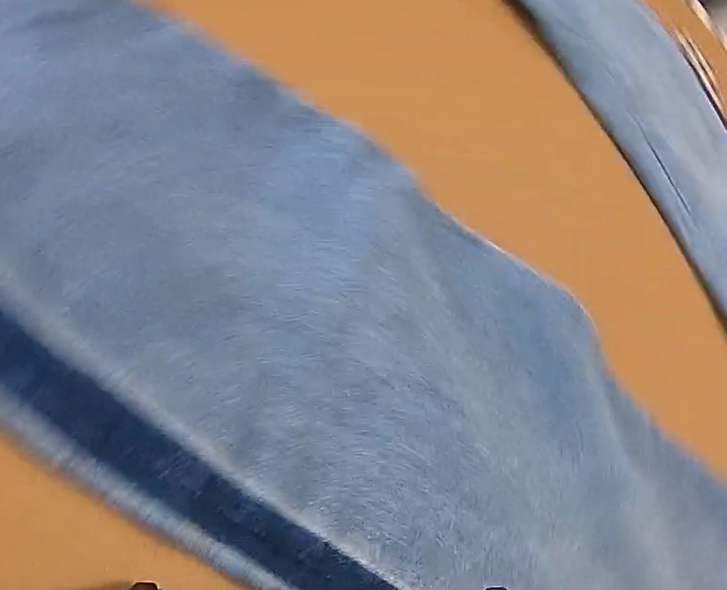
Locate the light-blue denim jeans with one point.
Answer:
[224,308]

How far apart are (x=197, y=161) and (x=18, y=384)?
8.1 centimetres

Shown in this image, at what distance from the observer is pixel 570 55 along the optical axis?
0.325 meters

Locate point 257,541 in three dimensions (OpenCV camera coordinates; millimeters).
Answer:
(-27, 62, 167)

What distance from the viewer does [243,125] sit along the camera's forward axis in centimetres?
20.6

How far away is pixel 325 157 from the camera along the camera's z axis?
8.59 inches

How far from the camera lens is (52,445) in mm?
148

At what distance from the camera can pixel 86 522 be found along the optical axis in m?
0.148

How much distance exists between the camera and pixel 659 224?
0.339 m

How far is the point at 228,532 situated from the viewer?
164 mm

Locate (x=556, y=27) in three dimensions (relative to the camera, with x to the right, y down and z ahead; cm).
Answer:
(9.5, -13.7, 32.4)

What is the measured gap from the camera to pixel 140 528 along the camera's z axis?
6.05 inches
